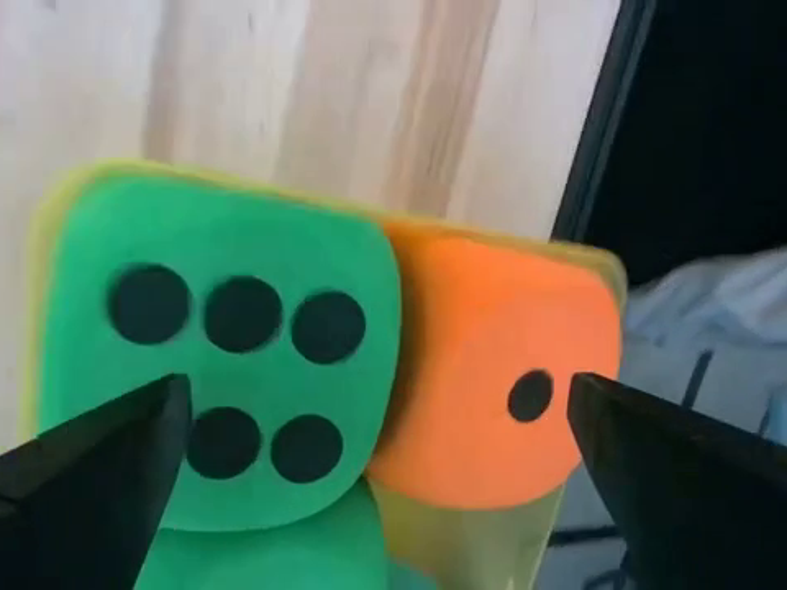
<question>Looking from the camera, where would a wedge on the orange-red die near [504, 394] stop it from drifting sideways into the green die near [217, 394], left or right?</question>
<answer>left</answer>
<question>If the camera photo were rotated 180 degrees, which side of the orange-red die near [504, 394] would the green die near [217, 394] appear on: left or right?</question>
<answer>right</answer>
